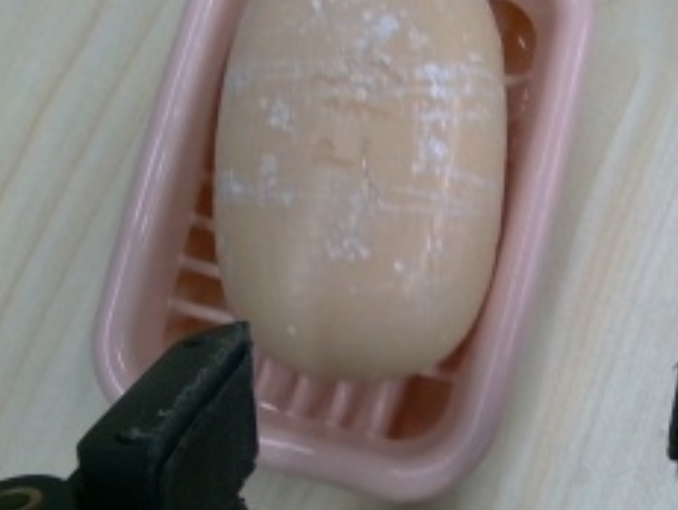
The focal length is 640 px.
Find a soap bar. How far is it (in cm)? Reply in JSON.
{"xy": [361, 140], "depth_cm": 11.6}
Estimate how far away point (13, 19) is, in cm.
16.8
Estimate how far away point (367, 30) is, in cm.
11.8
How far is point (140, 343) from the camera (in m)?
0.135
